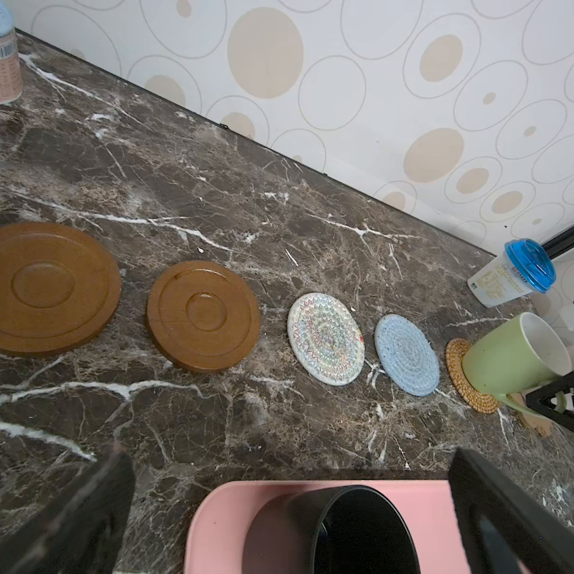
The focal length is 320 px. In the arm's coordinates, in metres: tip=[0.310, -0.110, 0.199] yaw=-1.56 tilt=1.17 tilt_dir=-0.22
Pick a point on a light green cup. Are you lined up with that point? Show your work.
Light green cup: pixel (502, 357)
Spot straight below the gripper: (163, 512)
Gap right in the image ≈ 0.373 m
Gap up in the image ≈ 0.162 m
Image right, in the arm's axes = (cos(yaw), sin(yaw)) = (cos(-1.56), sin(-1.56)) = (0.011, -1.000)
Image up, in the arm's axes = (-sin(yaw), cos(yaw)) = (1.000, 0.011)
Move = gap right · image right + gap up · image up = 0.373 · (0.011, -1.000) + 0.162 · (1.000, 0.011) = (0.166, -0.371) m
Goal = tip + move = (0.310, -0.110) + (0.166, -0.371) = (0.476, -0.481) m
Length of the move = √(0.166² + (-0.371)²) = 0.406 m
Lined up (within 0.02 m)? 0.406 ≥ 0.02, so no
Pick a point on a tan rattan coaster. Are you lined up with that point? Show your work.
Tan rattan coaster: pixel (463, 386)
Spot straight below the gripper: (163, 512)
Gap right in the image ≈ 0.375 m
Gap up in the image ≈ 0.148 m
Image right, in the arm's axes = (cos(yaw), sin(yaw)) = (cos(-1.56), sin(-1.56)) = (0.011, -1.000)
Image up, in the arm's axes = (-sin(yaw), cos(yaw)) = (1.000, 0.011)
Move = gap right · image right + gap up · image up = 0.375 · (0.011, -1.000) + 0.148 · (1.000, 0.011) = (0.152, -0.373) m
Goal = tip + move = (0.310, -0.110) + (0.152, -0.373) = (0.462, -0.483) m
Length of the move = √(0.152² + (-0.373)²) = 0.403 m
Lined up (within 0.02 m)? 0.403 ≥ 0.02, so no
